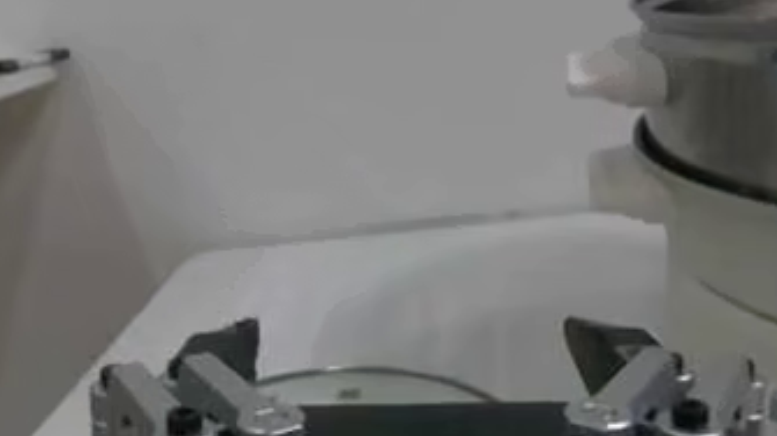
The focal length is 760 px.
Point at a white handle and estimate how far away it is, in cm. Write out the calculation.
Location: (615, 73)
Opposite edges: (569, 70), (664, 70)
Size in pixels = 664 - 569 = 95 px
Physical size ~ 4.7 cm
Distance from the camera = focal length * physical size / size in pixels = 760 * 4.7 / 95 = 37.6 cm
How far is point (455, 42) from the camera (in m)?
0.675
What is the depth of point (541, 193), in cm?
70.2
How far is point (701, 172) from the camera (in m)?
0.331
